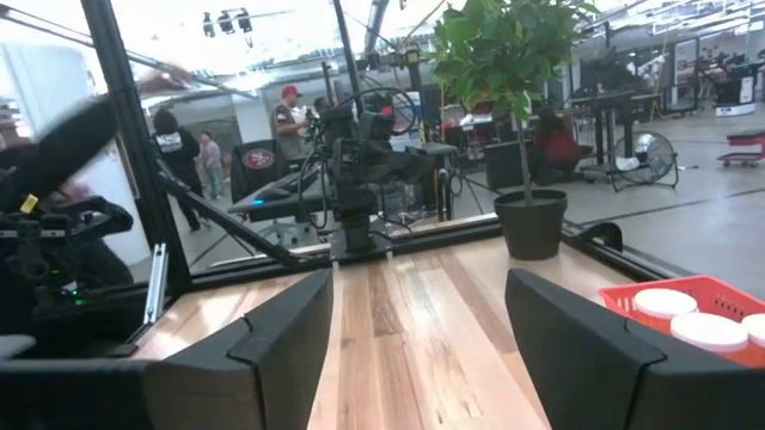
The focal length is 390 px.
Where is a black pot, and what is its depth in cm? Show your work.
Pixel: (532, 222)
Endpoints: (501, 225), (561, 225)
Size in pixels = 561 - 501 = 60 px
Physical size ≈ 9.2 cm
Distance = focal length × physical size / size in pixels = 390 × 9.2 / 60 = 59.8 cm
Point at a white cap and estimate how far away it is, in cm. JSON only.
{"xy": [665, 303], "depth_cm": 34.1}
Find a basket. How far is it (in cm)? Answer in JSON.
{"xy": [726, 302], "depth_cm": 37.2}
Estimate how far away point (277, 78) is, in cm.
401.7
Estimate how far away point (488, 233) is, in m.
0.79
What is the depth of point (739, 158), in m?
4.02
